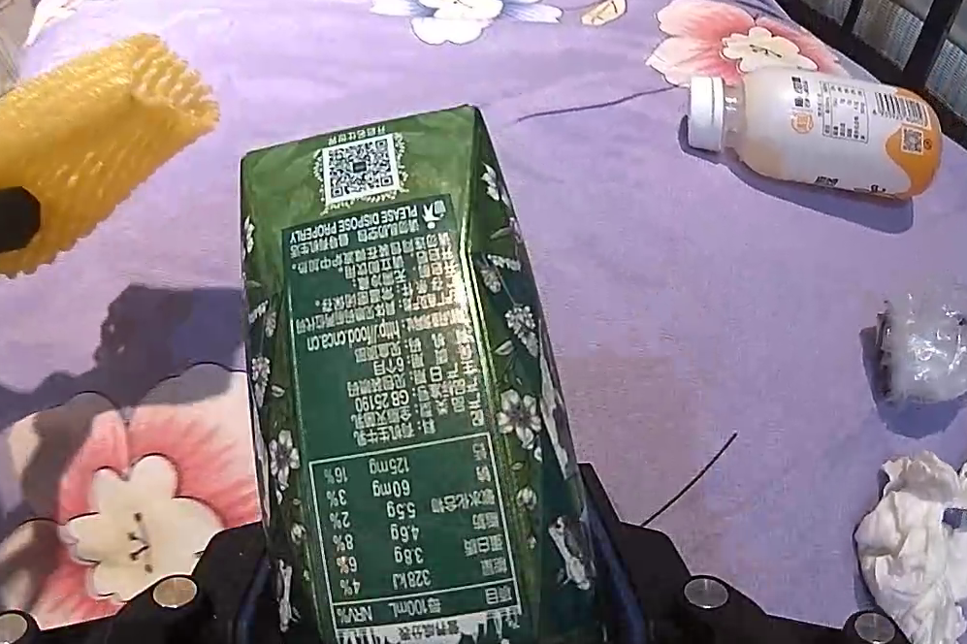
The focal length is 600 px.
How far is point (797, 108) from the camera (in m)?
0.233
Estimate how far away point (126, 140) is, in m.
0.128
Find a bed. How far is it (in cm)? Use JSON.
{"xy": [635, 248], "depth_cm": 24.6}
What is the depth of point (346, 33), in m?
0.367
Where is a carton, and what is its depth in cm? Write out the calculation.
Pixel: (422, 442)
Endpoints: (264, 520), (576, 458)
Size in the image = √((576 - 264)² + (520 - 458)²) = 318 px
Actual size ≈ 4.3 cm
Depth = focal length · actual size / size in the image = 600 · 4.3 / 318 = 8.1 cm
